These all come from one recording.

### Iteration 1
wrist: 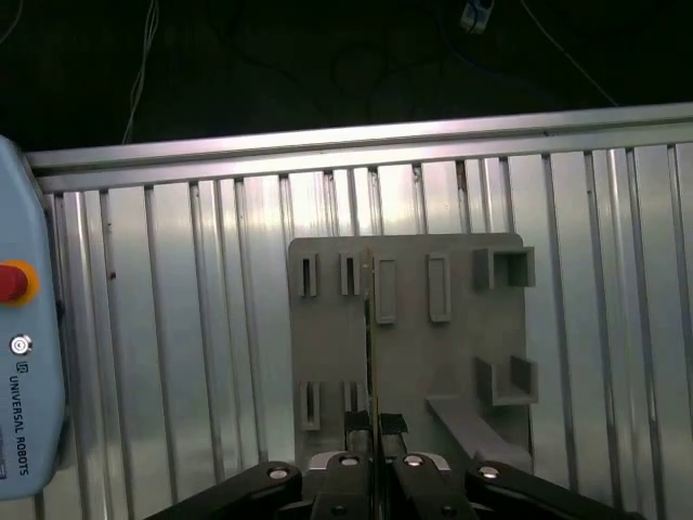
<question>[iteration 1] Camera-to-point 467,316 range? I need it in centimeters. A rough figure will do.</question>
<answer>38 cm</answer>

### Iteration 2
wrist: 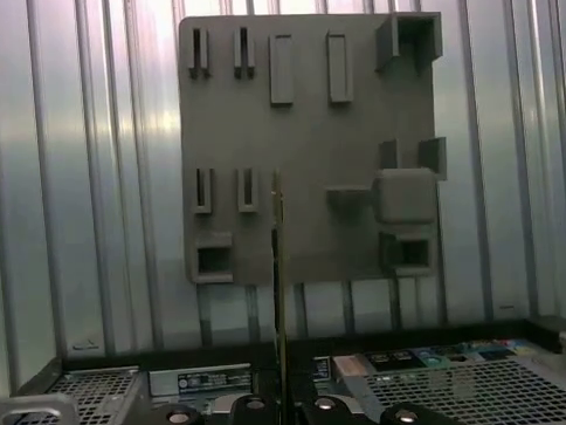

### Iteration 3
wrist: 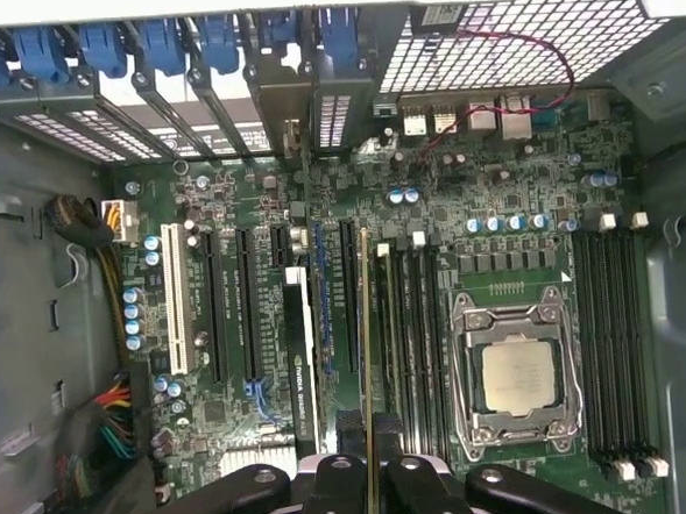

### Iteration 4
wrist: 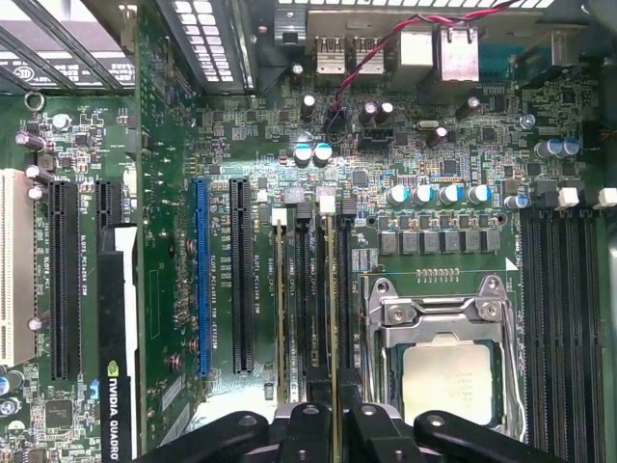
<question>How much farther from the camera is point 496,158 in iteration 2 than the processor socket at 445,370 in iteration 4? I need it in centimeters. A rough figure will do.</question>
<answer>22 cm</answer>
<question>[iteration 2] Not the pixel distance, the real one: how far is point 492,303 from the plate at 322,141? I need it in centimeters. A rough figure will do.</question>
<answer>20 cm</answer>
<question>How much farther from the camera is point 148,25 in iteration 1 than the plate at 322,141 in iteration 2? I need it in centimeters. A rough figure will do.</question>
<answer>81 cm</answer>
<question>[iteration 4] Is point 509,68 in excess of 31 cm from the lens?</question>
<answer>no</answer>
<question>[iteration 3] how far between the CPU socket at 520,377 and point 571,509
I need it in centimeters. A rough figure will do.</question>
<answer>19 cm</answer>
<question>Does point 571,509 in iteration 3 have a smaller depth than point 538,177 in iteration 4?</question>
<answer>yes</answer>
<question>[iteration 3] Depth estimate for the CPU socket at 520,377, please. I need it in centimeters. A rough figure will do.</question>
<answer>28 cm</answer>
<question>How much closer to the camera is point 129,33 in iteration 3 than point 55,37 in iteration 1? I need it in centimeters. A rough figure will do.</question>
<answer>103 cm</answer>
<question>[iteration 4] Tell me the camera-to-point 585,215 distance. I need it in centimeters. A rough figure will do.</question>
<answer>18 cm</answer>
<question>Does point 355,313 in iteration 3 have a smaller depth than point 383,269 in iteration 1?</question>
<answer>yes</answer>
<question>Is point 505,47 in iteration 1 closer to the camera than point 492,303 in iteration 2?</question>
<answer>no</answer>
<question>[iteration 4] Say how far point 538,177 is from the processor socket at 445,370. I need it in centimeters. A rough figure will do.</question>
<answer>11 cm</answer>
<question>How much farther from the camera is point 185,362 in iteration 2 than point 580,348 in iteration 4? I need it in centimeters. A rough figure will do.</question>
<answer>17 cm</answer>
